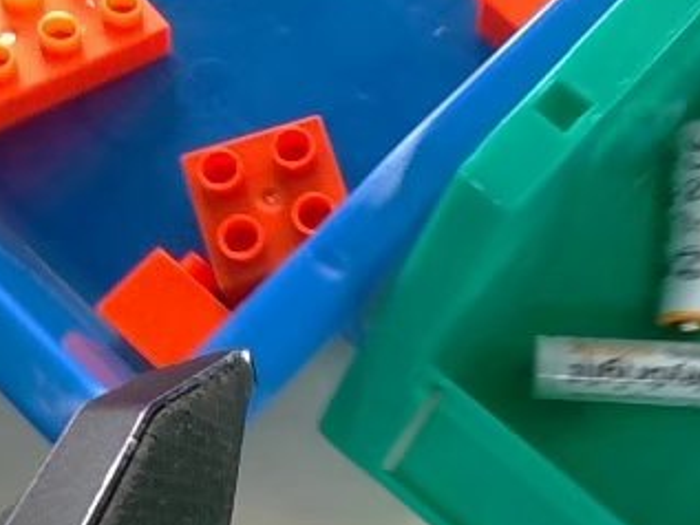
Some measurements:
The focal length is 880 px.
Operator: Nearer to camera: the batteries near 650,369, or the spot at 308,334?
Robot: The spot at 308,334 is closer.
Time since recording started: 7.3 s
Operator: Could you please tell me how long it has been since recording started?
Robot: 7.3 seconds
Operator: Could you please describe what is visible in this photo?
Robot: A blue container holding several orange-red toy bricks sits beside a green container with a couple of batteries in it. The dark tip of a gripper reaches in from the bottom left, and a pale grey surface shows beneath the containers.
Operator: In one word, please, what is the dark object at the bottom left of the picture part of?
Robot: Gripper
